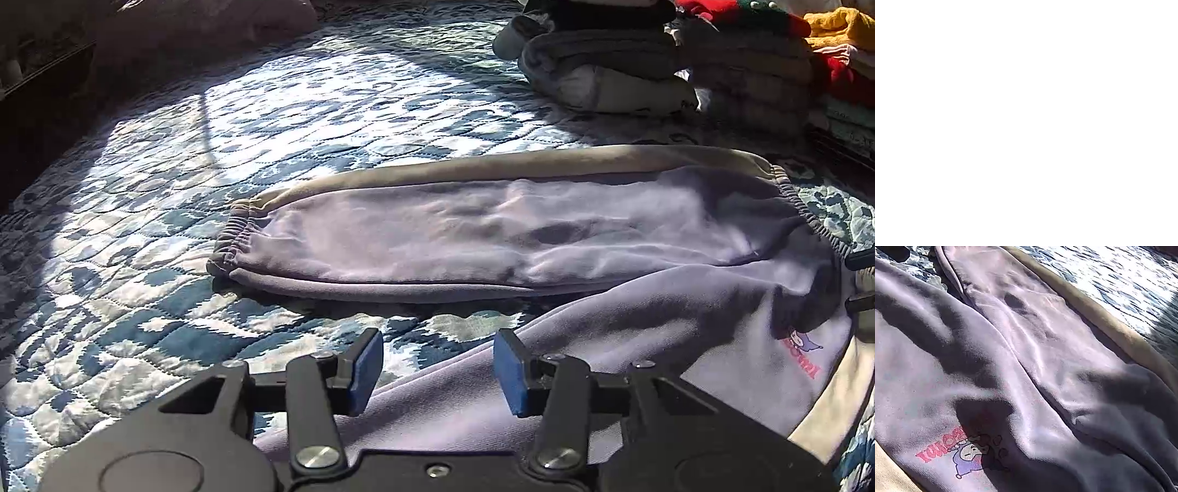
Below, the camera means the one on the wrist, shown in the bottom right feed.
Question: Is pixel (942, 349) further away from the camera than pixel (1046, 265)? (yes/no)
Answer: No

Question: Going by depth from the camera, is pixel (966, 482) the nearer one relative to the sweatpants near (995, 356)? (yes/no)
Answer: Yes

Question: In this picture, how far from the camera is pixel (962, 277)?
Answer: 357 mm

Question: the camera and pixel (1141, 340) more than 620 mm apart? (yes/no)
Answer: No

